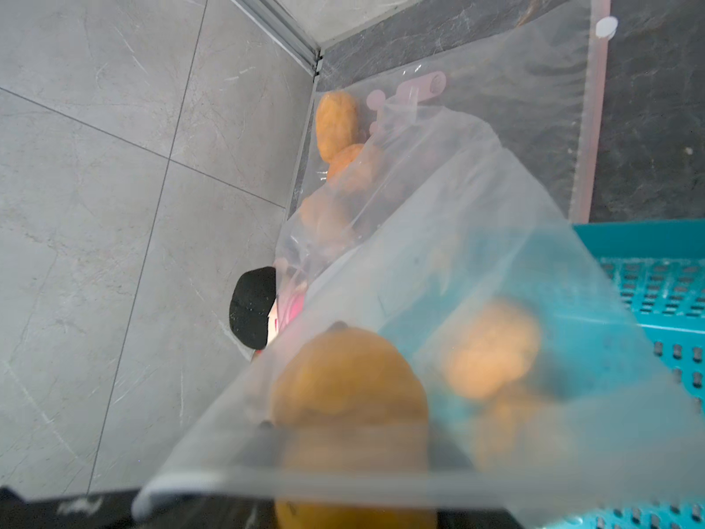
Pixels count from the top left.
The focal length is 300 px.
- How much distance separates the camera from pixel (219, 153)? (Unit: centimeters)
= 49.8
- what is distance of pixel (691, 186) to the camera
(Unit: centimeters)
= 21.1
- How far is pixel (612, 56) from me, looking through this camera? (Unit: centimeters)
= 25.4
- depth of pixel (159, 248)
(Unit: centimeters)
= 45.6
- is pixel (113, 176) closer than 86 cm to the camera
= Yes
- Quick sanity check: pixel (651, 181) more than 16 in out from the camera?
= No
